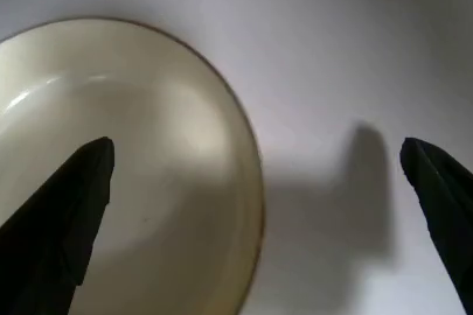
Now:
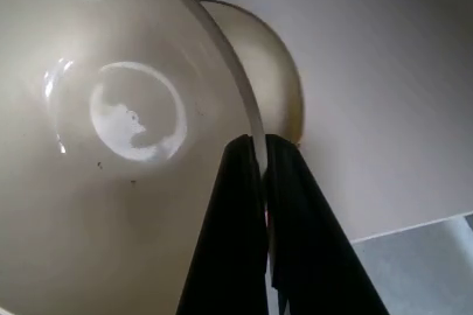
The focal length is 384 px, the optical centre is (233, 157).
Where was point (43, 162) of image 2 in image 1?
out of view
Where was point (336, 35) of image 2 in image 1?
[293, 57]
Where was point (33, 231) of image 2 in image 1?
out of view
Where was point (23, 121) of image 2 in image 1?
out of view
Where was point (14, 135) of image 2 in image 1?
out of view
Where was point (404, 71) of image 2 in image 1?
[381, 107]
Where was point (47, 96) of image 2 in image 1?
out of view
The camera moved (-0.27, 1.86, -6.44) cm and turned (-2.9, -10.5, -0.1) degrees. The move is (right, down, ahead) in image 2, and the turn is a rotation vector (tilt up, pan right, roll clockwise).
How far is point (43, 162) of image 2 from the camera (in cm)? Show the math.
Same point in image 1: out of view, so can't triangulate
Estimated depth: about 19.8 cm
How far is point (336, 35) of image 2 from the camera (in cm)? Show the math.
Same point in image 1: (293, 57)
Lens distortion: small
With the camera's turn undone = (293, 57) rotated by (2.9, 10.5, 0.1) degrees = (370, 31)
Disparity in x = 370 - 336 = 34 px
Pixels from centre = 370 - 233 = 137 px
Depth = (focal length * move right - pixels from centre * move ahead) / disparity = (384 * (-0.27) - 137 * (-6.44)) / 34 = (-103.68 - (-882.28)) / 34 = 778.6 / 34 = 22.9 cm
